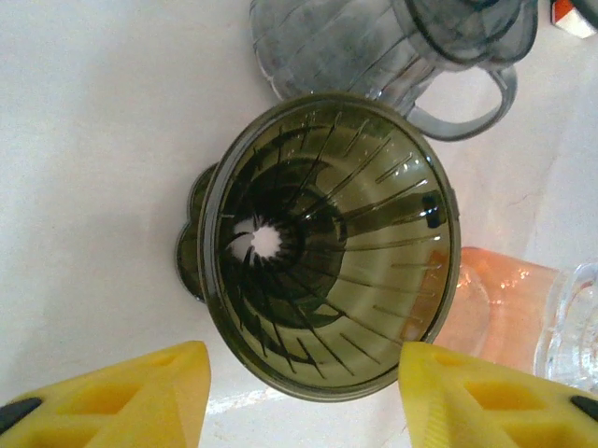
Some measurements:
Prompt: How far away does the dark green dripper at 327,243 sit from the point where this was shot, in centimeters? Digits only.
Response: 18.7

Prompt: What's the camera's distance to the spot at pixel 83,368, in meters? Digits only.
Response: 0.158

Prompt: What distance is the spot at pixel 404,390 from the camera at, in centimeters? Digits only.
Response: 9.0

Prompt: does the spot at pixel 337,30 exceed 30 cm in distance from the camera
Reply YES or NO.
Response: NO

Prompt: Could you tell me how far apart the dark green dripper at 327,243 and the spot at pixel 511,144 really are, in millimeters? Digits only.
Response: 214

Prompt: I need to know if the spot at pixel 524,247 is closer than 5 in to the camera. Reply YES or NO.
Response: NO

